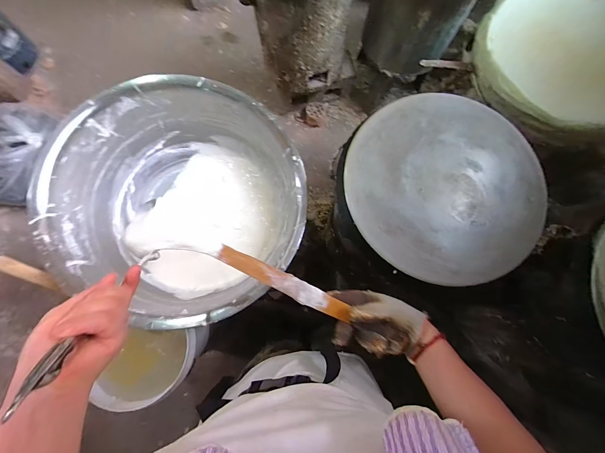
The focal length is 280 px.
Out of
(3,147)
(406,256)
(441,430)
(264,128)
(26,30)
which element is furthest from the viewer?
(26,30)

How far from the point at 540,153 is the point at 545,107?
4.87 inches

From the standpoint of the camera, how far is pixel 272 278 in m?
0.442

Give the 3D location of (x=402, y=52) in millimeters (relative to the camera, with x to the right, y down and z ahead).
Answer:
(415, -721, 1160)

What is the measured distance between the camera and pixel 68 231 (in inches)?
23.70

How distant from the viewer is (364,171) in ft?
1.729

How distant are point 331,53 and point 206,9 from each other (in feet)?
3.333

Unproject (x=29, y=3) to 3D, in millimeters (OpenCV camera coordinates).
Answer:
(-1536, -1258, 1577)

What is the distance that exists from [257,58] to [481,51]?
1.286 m

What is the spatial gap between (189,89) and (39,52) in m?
1.570

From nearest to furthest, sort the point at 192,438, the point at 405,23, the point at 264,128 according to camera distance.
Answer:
1. the point at 192,438
2. the point at 264,128
3. the point at 405,23

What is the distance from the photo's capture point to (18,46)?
4.758ft

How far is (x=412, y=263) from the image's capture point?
515 millimetres

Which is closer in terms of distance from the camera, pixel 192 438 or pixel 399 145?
pixel 192 438

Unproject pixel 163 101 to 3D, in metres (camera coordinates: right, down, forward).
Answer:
(-0.343, -0.307, 0.689)

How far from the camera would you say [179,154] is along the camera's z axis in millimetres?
803

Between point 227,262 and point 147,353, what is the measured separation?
427mm

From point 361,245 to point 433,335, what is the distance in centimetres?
19.1

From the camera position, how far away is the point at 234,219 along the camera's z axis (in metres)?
0.796

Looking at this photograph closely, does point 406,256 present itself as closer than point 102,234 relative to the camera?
Yes

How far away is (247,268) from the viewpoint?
44.7 centimetres

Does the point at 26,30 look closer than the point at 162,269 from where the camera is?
No

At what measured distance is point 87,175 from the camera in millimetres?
668
